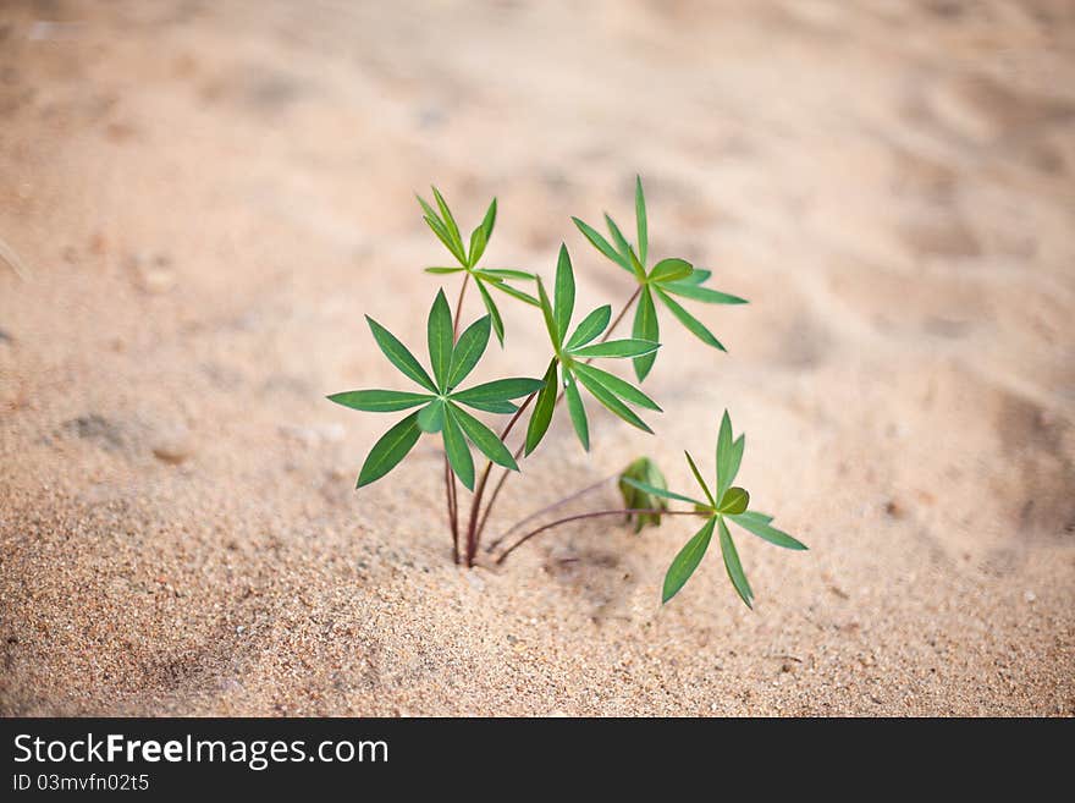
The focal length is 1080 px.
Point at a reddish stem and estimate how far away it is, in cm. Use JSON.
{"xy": [594, 515], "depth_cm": 36.2}
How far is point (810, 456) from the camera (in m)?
0.49
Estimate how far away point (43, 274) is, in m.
0.52
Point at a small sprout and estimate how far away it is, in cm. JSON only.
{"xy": [556, 388], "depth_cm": 31.5}
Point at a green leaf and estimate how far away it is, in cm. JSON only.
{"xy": [379, 400], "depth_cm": 32.7}
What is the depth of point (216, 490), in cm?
42.7
